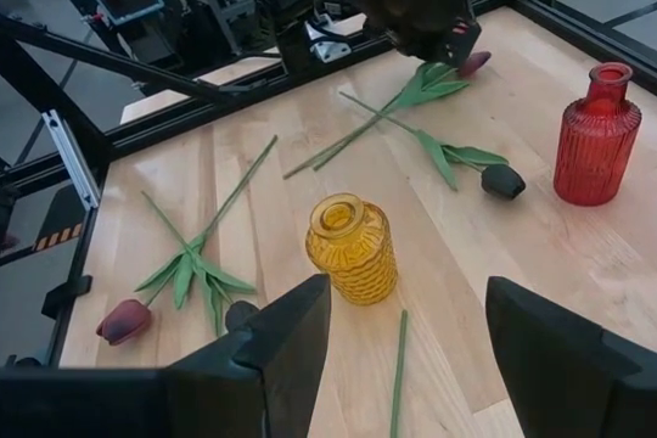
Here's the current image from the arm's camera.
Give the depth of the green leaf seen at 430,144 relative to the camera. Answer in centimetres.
From where the picture was taken, the green leaf seen at 430,144 is about 48.1 centimetres away.

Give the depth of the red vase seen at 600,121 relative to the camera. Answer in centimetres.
From where the picture was taken, the red vase seen at 600,121 is about 31.7 centimetres away.

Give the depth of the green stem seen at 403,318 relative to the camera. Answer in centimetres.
From where the picture was taken, the green stem seen at 403,318 is about 35.1 centimetres away.

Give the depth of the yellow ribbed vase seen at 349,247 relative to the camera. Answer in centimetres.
From where the picture was taken, the yellow ribbed vase seen at 349,247 is about 30.6 centimetres away.

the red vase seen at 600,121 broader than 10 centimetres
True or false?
False

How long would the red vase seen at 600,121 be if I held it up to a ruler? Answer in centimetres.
Judging from the image, the red vase seen at 600,121 is about 13.0 centimetres long.

